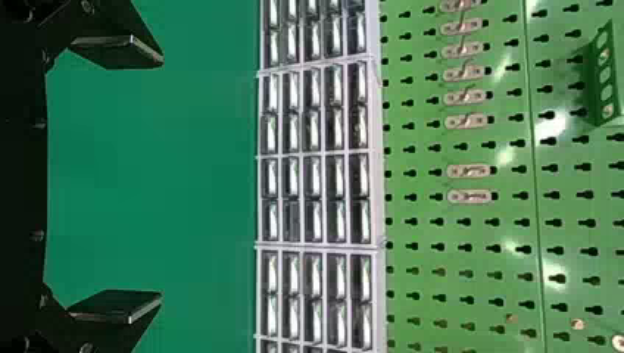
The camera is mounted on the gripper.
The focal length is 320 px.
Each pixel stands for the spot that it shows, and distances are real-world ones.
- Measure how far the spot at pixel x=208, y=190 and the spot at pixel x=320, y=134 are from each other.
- About 21.4 cm, straight-line.
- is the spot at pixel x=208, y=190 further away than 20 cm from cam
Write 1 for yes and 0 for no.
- 1
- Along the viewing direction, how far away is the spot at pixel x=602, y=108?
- Its depth is about 53.2 cm.
